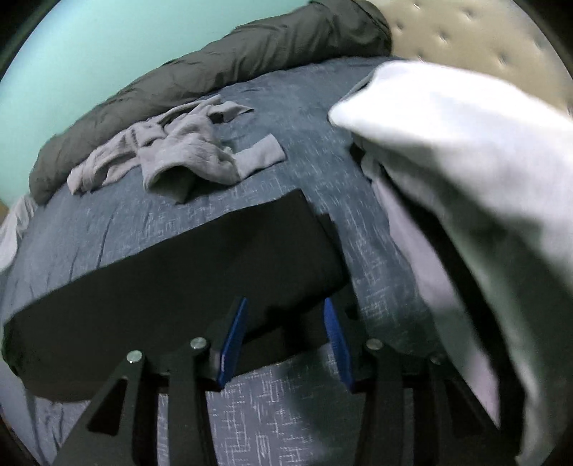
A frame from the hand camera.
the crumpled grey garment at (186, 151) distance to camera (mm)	226
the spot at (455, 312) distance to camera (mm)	118
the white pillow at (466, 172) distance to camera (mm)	63
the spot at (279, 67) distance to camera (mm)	548
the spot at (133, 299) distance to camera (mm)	183
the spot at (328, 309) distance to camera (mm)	110
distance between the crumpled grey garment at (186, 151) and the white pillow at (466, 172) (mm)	265
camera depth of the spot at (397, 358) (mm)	66
